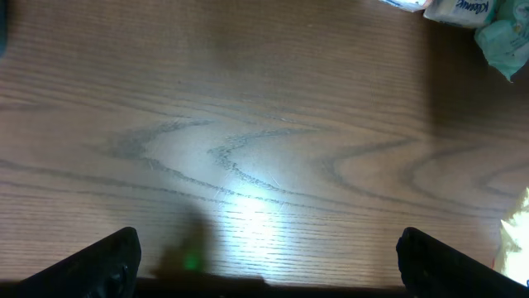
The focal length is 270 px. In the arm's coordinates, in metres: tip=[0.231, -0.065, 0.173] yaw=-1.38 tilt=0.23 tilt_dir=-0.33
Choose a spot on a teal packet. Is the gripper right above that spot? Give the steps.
Teal packet: pixel (502, 38)
Where the gripper would land: (244, 137)
Offset right in the image ≈ 0.236 m
Offset up in the image ≈ 0.097 m
Image right, in the arm's axes = (cos(yaw), sin(yaw)) = (cos(-1.38), sin(-1.38)) = (0.190, -0.982)
Image up, in the arm's axes = (-sin(yaw), cos(yaw)) = (0.982, 0.190)
Move = offset right × image right + offset up × image up = 0.236 × (0.190, -0.982) + 0.097 × (0.982, 0.190) = (0.140, -0.213) m
New position = tip + move = (0.231, -0.065) + (0.140, -0.213) = (0.371, -0.278) m
Length of the move = √(0.140² + (-0.213)²) = 0.255 m
Lined up (within 0.02 m)? 0.255 ≥ 0.02, so no
